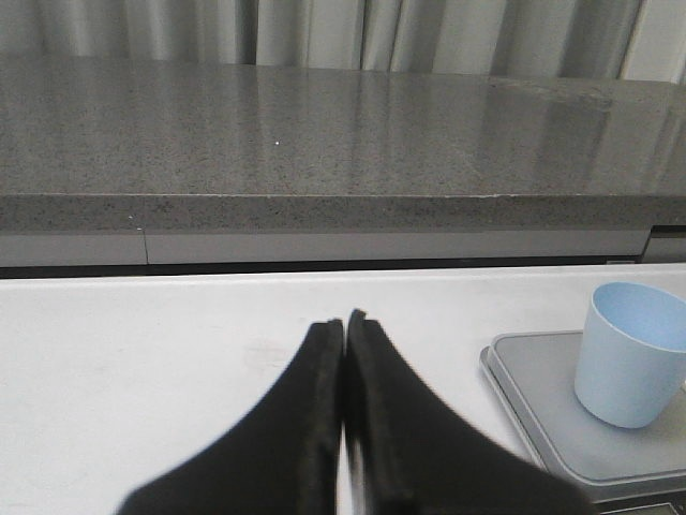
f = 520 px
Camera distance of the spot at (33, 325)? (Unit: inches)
It's roughly 19.0 inches from the lens.

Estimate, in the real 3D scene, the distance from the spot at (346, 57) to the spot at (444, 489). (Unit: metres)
My estimate is 1.110 metres.

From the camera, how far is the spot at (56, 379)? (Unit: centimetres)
42.9 centimetres from the camera.

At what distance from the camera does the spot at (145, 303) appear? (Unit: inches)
About 20.6 inches from the camera.

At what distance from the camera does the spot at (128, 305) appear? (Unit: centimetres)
It's 51.7 centimetres away.

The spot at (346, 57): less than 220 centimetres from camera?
Yes.

